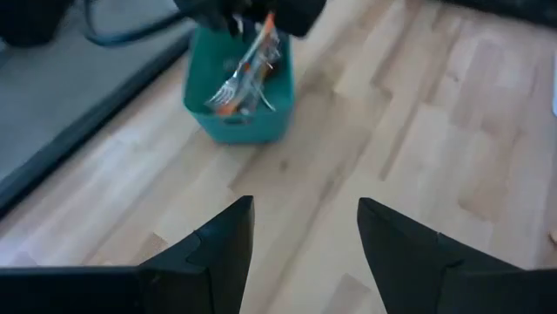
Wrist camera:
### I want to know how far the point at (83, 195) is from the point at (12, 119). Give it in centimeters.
It's about 172.8 centimeters.

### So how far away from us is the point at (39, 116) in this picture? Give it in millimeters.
Somewhere near 1562 millimeters.

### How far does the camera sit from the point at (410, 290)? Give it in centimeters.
Close to 7.1 centimeters.

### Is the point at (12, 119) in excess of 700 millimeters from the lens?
Yes

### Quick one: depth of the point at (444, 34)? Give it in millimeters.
It's about 509 millimeters away.

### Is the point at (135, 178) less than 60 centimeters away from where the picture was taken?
Yes

